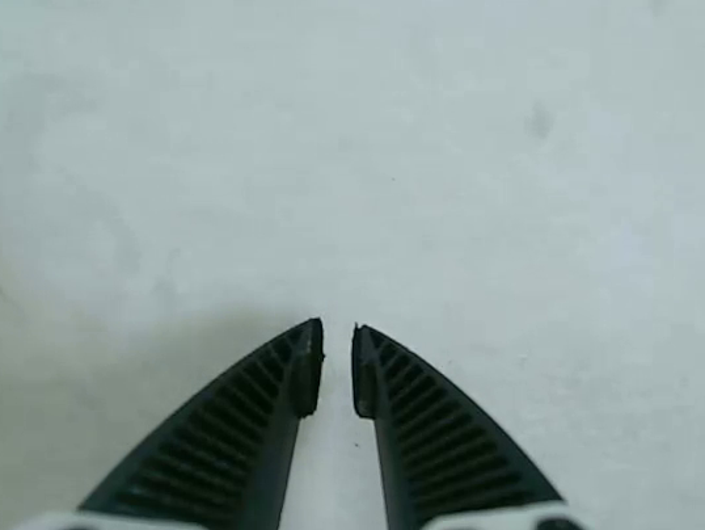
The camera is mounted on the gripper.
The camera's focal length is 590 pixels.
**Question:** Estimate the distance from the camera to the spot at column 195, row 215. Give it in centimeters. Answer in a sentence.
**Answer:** Looking through the camera, the spot at column 195, row 215 is about 17.6 cm away.

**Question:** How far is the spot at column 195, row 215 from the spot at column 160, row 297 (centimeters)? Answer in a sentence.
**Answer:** Measured in 3D, the distance from the spot at column 195, row 215 to the spot at column 160, row 297 is 2.6 cm.

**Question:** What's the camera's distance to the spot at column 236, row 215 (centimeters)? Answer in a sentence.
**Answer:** The distance from the camera to the spot at column 236, row 215 comes out to 17.7 cm.

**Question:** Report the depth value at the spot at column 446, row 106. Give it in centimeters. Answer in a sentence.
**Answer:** Relative to the camera, the spot at column 446, row 106 sits at a depth of 17.8 cm.

